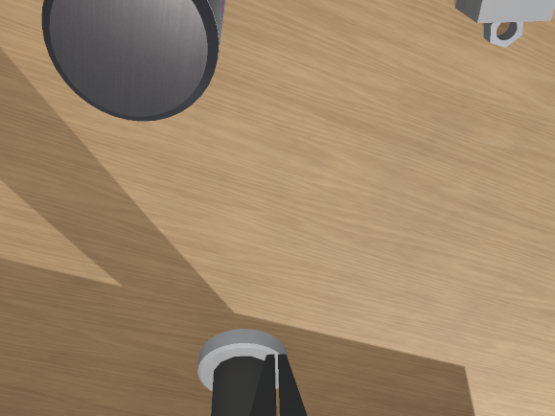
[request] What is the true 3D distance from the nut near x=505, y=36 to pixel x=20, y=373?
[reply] About 20.5 inches
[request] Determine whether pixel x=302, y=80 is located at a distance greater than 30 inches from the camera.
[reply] No
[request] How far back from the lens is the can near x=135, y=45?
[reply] About 7.1 inches
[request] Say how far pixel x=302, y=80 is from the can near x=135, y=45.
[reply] About 6.2 inches
